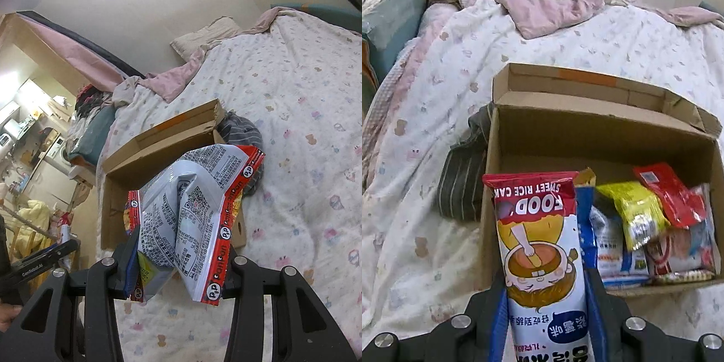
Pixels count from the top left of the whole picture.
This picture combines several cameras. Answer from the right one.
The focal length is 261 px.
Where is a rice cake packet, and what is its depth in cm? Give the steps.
Pixel: (542, 270)
Endpoints: (505, 274), (583, 268)
Apparent span = sqrt((583 - 505)**2 + (274 - 268)**2) = 78 px
True span ~ 3.2 cm
Depth = focal length * true span / apparent span = 261 * 3.2 / 78 = 10.7 cm
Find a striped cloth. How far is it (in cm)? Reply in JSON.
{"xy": [460, 182], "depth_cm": 31.9}
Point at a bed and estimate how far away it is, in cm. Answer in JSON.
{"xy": [630, 42], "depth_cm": 63.4}
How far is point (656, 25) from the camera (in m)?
0.741
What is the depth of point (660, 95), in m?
0.415
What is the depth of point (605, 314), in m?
0.084
